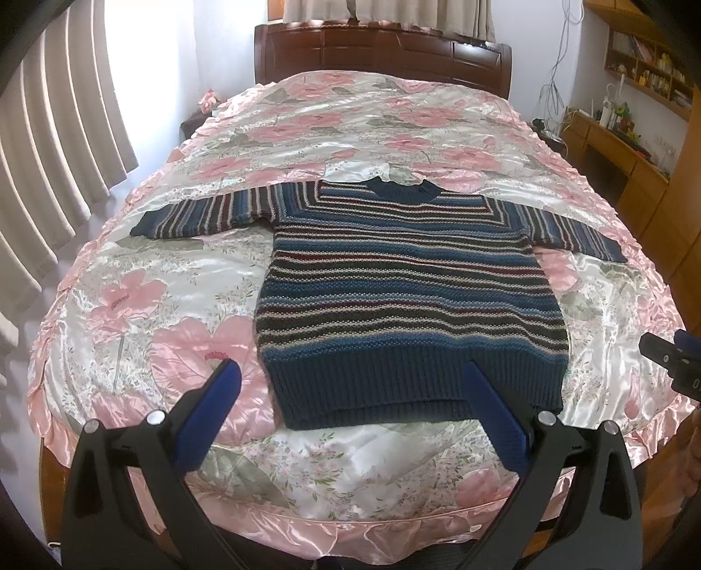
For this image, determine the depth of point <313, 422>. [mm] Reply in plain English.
It's about 278 millimetres away.
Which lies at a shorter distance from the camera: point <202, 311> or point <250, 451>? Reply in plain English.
Looks like point <250, 451>.
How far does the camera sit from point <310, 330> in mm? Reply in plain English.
The depth is 353 millimetres.
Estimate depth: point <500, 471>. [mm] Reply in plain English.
Roughly 241 millimetres from the viewpoint.
